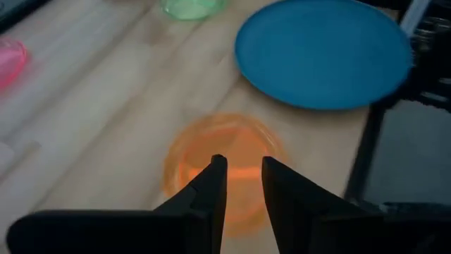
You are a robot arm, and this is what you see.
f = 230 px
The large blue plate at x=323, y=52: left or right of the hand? Right.
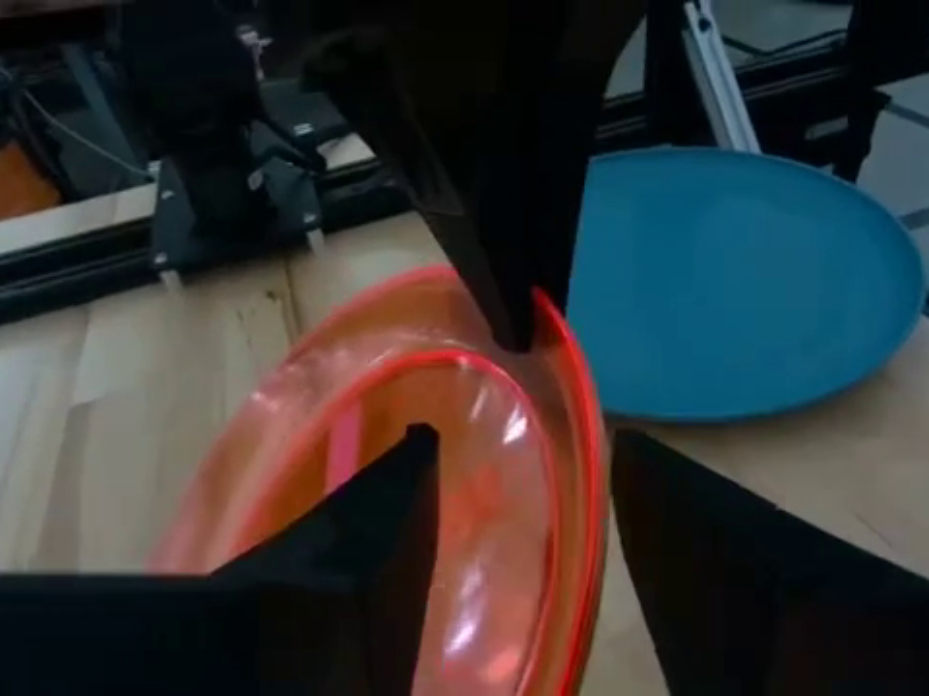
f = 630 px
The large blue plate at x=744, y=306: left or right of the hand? Right.
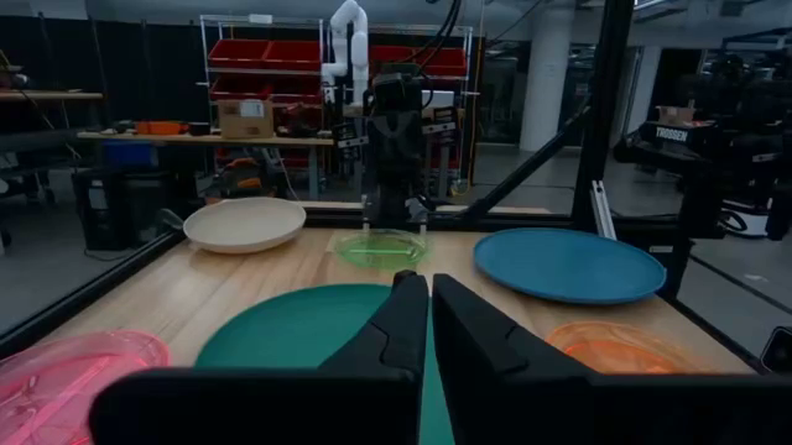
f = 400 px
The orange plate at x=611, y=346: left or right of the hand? Right.
